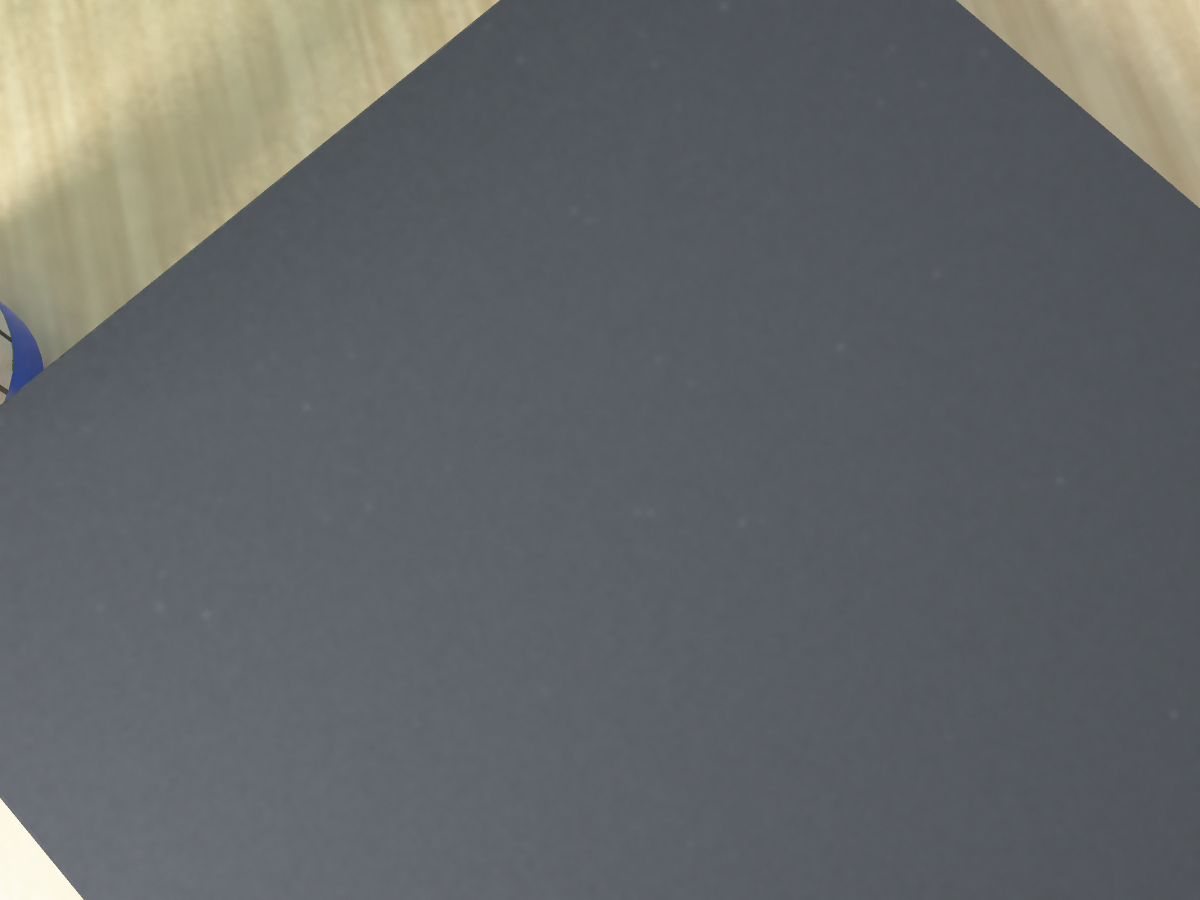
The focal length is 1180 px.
<question>distance camera the surface at (306, 805)</question>
<answer>roughly 17.9 cm</answer>
<question>I want to know how far the surface at (1053, 644) is from the camera.</question>
<answer>roughly 18.8 cm</answer>
<question>how far away is the surface at (631, 288) from the camera in this shot</question>
<answer>roughly 20.2 cm</answer>
<question>depth check: the surface at (54, 348) beyond the surface at (663, 509)?</question>
<answer>yes</answer>
<question>Depth reading at the surface at (710, 267)?</question>
<answer>roughly 20.3 cm</answer>
<question>Taking depth into account, what's the distance between the surface at (1053, 644) and the surface at (631, 288)?</question>
<answer>roughly 9.0 cm</answer>
<question>Give me the direct distance from the surface at (211, 650) to the surface at (54, 348).</question>
<answer>roughly 10.6 cm</answer>
<question>So how far away from us is the surface at (211, 650) in this picture?</question>
<answer>roughly 18.5 cm</answer>
